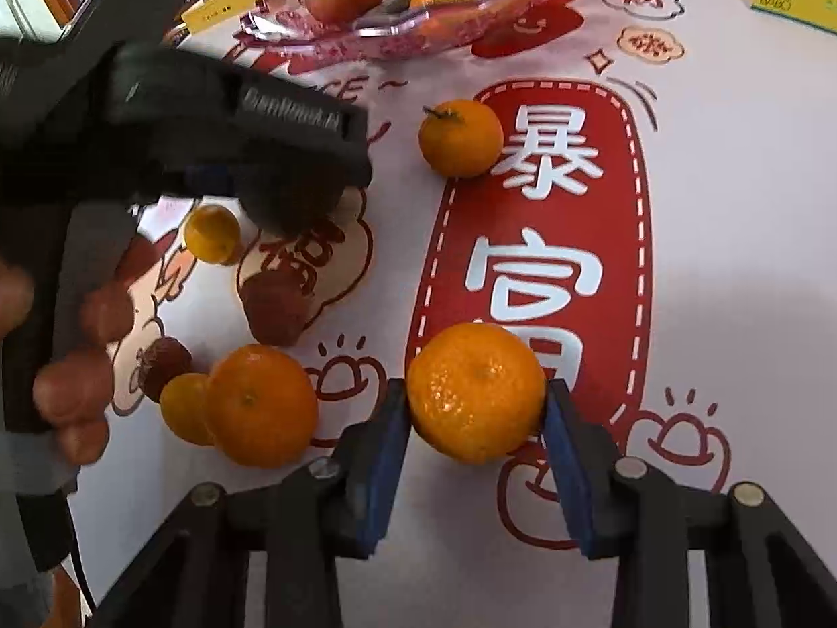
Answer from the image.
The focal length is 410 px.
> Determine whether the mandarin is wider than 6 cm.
no
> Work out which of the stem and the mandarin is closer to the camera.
the mandarin
